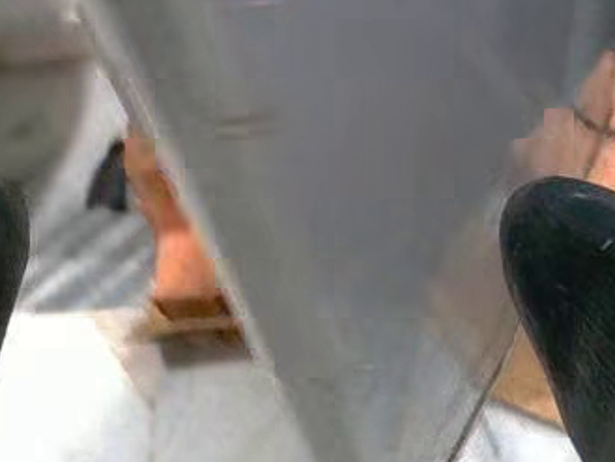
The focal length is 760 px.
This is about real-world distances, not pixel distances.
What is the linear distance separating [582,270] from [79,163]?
3.472ft

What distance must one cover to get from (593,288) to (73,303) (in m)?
0.924

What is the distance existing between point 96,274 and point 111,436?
0.214 metres

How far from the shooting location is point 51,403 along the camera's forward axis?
2.884 feet

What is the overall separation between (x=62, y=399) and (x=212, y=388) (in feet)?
0.591

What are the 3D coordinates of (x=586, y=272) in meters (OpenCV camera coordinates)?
(0.029, 0.004, 0.083)

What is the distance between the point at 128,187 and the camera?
102.8 centimetres

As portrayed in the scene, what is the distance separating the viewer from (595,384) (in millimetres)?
84

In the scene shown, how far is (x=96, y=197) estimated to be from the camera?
3.382ft

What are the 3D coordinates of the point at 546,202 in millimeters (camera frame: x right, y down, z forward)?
(28, -3, 92)

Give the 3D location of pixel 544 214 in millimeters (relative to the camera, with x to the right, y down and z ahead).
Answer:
(27, -2, 92)

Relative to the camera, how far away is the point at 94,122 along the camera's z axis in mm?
1117

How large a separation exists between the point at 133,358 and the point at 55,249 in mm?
206

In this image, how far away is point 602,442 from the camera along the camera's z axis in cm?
8.4

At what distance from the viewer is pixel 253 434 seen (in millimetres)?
830

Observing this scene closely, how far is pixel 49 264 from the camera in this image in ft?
3.216

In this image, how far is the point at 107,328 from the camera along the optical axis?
918 mm
